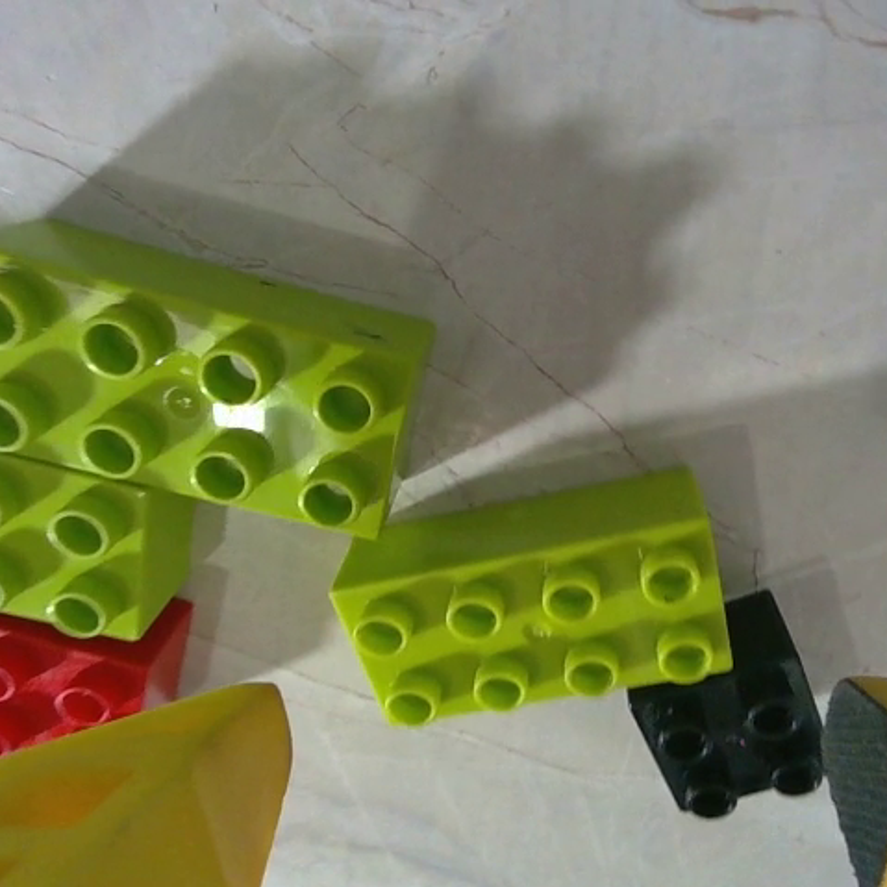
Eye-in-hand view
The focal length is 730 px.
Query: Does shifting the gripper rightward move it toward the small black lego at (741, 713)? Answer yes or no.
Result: yes
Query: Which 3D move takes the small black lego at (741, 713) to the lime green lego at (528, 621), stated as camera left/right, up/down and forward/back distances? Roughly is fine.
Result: 0.04 m to the left, 0.02 m up and 0.01 m back
